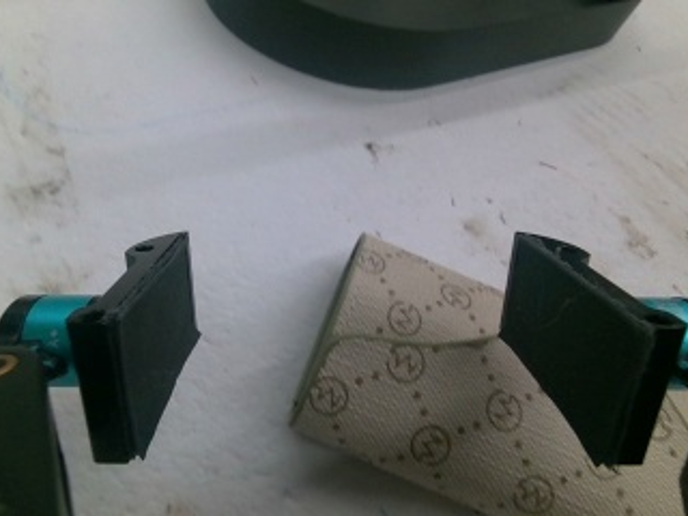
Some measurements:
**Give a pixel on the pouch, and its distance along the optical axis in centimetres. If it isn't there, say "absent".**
411,396, 11.0 centimetres

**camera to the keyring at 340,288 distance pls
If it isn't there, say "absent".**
absent

